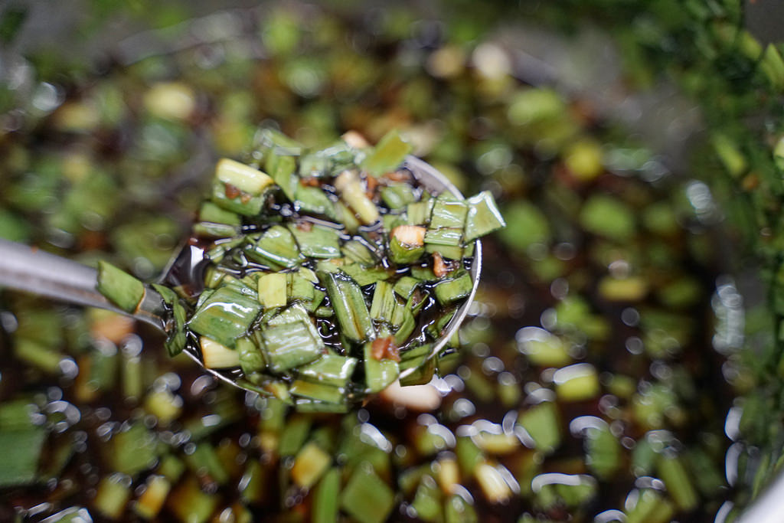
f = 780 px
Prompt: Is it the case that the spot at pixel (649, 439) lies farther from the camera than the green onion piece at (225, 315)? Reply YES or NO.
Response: YES.

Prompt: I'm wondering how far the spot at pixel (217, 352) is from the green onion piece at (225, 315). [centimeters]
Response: About 0.6 cm.

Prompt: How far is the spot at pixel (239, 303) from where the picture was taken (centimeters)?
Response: About 13.0 cm.

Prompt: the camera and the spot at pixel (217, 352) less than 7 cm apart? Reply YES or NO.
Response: NO.

